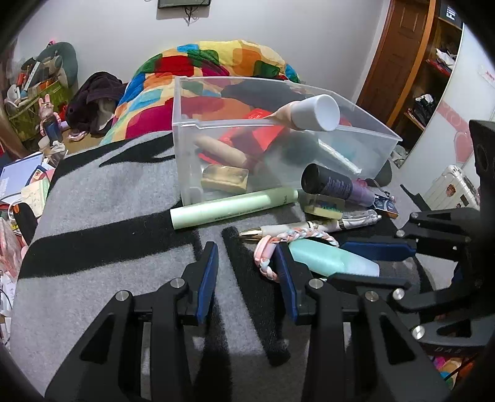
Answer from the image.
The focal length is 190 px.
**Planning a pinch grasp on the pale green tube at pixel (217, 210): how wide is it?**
1.5 centimeters

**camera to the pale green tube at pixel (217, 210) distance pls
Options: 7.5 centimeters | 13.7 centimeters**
13.7 centimeters

